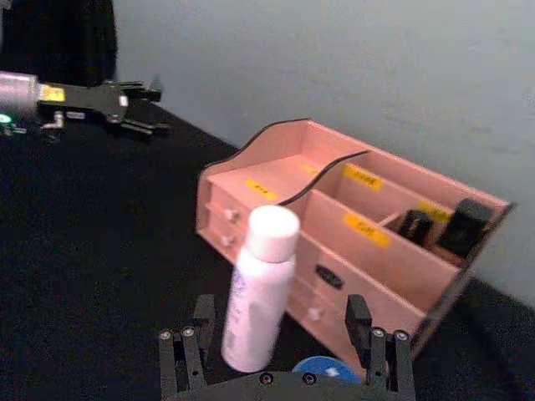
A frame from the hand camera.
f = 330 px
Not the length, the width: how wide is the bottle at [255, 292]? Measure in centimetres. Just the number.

4.2

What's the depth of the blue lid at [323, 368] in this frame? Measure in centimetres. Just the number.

23.1

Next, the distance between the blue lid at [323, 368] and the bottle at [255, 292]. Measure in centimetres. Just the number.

7.2

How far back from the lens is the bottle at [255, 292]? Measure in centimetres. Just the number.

23.0

